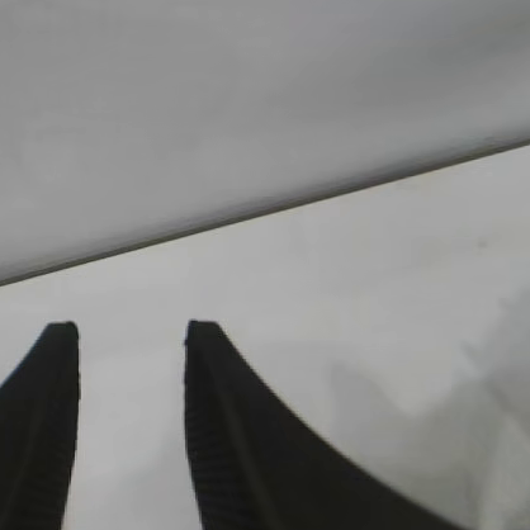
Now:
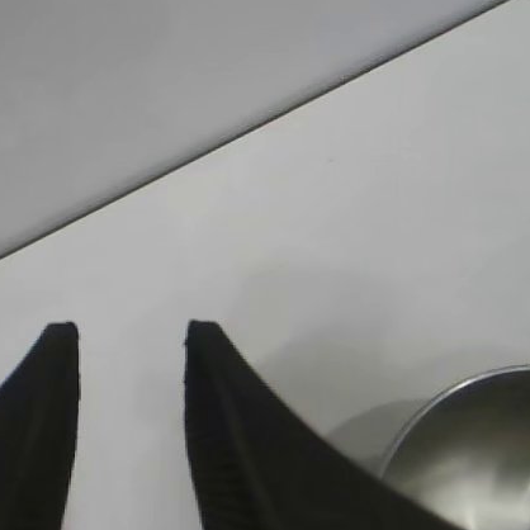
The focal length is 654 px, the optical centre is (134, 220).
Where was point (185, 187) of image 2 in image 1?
[292, 240]
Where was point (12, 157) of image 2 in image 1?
[94, 147]
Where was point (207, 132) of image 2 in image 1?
[326, 180]
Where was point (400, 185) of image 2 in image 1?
out of view
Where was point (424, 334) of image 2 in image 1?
out of view
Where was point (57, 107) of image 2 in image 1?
[172, 92]
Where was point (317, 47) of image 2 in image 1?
[483, 106]
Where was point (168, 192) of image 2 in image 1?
[268, 241]
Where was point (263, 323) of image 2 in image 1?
[380, 446]
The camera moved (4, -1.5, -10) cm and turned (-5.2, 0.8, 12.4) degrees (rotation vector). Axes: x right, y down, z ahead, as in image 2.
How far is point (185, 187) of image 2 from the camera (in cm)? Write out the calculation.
Same point in image 1: (292, 240)
Lens distortion: small
Corrected for the turn = (292, 240) rotated by (5.2, -0.8, -12.4) degrees = (277, 148)
Shift in x = 277 - 185 = 92 px
Pixels from centre = 277 - 134 = 143 px
Depth = (focal length × move right - pixels from centre × move ahead) / shift = (654 × 4 - 143 × (-10)) / 92 = (2616 - (-1430)) / 92 = 4046 / 92 = 44.0 cm
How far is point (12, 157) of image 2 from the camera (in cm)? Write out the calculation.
Same point in image 1: (94, 147)
Lens distortion: small
Corrected for the turn = (94, 147) rotated by (5.2, -0.8, -12.4) degrees = (63, 98)
Shift in y = 98 - 157 = -59 px
Pixels from centre = 98 - 220 = -122 px
Depth = (focal length × move down - pixels from centre × move ahead) / shift = (654 × (-1.5) - (-122) × (-10)) / (-59) = (-981 - 1220) / (-59) = -2201 / (-59) = 37.3 cm
